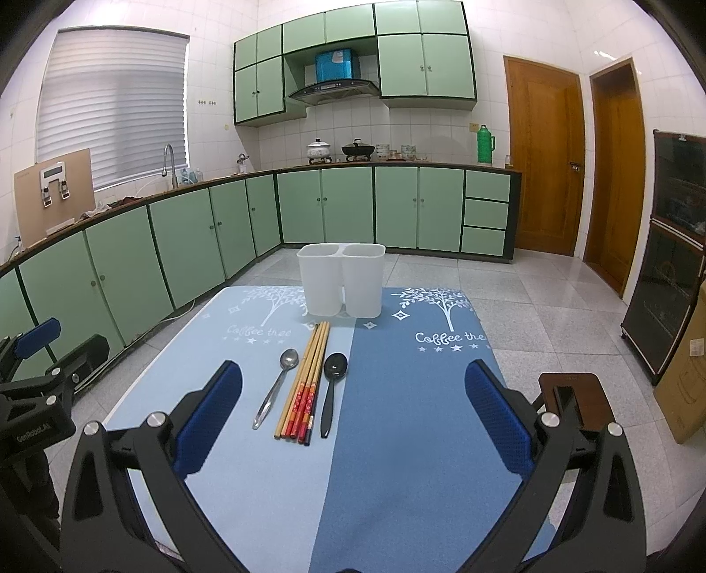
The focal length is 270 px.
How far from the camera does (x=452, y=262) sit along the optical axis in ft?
6.873

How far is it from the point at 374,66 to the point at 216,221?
2.124 metres

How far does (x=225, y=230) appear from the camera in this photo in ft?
5.857

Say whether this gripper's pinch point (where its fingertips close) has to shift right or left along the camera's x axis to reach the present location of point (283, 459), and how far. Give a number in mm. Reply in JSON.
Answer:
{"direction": "left", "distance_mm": 79}

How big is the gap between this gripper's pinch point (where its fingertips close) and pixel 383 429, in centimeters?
20.2

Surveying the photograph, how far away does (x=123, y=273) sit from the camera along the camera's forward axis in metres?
1.059

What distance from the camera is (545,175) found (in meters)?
2.011

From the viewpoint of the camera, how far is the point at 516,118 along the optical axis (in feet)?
6.108

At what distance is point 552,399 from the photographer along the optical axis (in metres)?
0.559

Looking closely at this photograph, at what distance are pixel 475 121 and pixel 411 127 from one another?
637mm

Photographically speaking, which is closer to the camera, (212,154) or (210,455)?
(210,455)

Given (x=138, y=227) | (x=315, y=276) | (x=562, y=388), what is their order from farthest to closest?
1. (x=138, y=227)
2. (x=562, y=388)
3. (x=315, y=276)

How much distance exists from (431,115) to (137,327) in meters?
2.894

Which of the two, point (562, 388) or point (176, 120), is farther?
point (176, 120)

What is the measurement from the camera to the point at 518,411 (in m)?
0.069

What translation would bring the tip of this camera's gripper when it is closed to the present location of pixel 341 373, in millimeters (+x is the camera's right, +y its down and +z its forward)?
(-18, 82, 231)

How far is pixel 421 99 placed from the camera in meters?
1.785

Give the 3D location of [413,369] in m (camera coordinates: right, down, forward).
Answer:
(0.086, 0.117, 0.371)

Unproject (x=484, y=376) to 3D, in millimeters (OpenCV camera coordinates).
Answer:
(50, 34, 92)

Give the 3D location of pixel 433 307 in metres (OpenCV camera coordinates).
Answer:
(0.156, 0.038, 0.518)

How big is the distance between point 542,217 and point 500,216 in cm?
84.4

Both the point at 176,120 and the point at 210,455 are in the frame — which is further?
the point at 176,120

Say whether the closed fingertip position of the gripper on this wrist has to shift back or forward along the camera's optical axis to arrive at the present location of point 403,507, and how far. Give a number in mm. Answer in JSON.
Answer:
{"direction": "forward", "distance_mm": 63}

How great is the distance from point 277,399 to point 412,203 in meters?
2.016

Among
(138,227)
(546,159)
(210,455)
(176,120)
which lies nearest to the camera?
(210,455)

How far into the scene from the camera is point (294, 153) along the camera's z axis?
2688 millimetres

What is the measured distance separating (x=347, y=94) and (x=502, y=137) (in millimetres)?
1535
